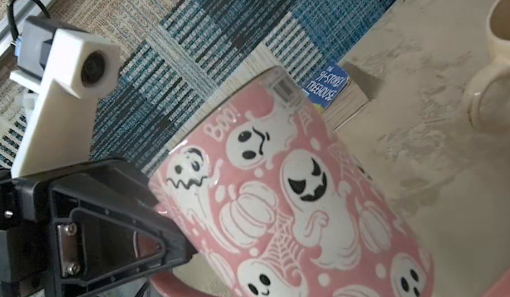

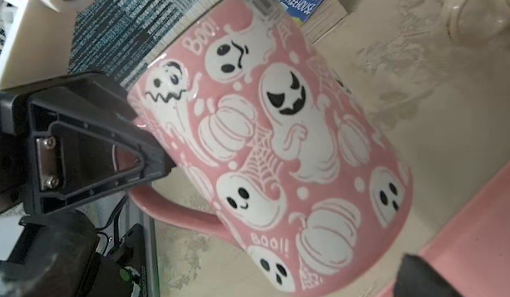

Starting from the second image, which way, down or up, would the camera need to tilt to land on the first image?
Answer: up
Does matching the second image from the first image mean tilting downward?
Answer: yes
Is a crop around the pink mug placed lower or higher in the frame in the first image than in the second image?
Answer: lower
